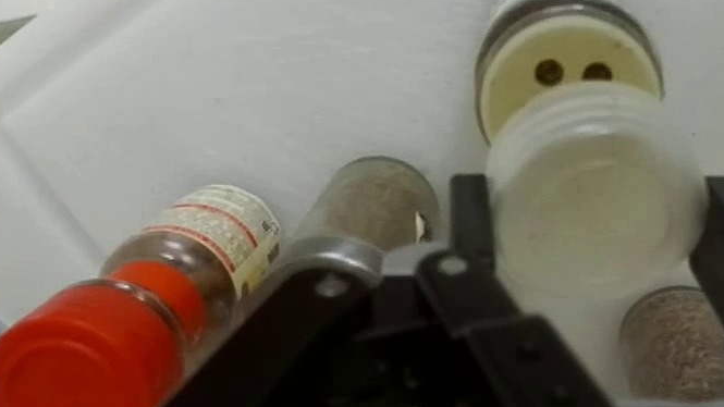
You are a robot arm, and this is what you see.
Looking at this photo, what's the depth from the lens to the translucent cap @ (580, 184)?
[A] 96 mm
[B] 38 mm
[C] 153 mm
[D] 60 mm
[C]
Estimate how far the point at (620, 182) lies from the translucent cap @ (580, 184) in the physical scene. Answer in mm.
8 mm
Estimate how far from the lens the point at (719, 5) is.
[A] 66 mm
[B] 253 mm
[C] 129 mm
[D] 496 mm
[B]
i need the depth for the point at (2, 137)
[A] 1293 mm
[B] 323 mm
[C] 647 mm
[B]
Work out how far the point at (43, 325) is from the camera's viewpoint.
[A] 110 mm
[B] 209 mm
[B]
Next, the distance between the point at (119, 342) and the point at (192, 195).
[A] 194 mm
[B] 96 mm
[B]
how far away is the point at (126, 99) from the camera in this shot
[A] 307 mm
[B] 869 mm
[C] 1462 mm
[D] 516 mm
[A]
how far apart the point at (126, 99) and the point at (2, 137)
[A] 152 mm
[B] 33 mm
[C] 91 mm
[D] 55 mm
[D]
